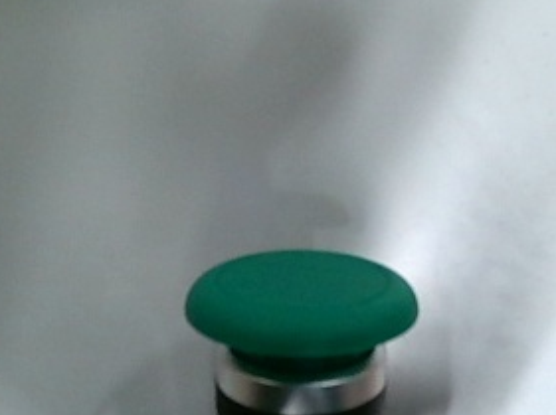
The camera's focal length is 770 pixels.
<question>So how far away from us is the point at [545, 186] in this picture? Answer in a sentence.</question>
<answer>I'd estimate 19.8 cm.</answer>
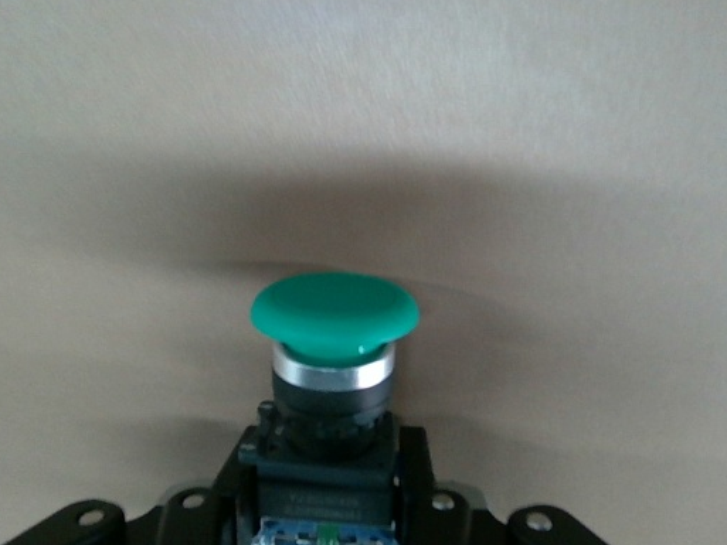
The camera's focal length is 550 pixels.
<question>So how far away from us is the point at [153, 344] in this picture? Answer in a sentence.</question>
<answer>I'd estimate 16.1 cm.</answer>
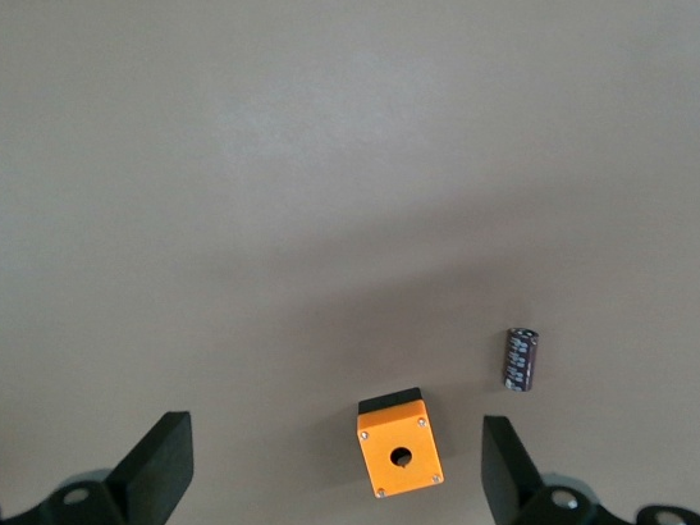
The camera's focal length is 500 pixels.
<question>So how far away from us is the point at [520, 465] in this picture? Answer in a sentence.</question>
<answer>I'd estimate 11.9 cm.</answer>
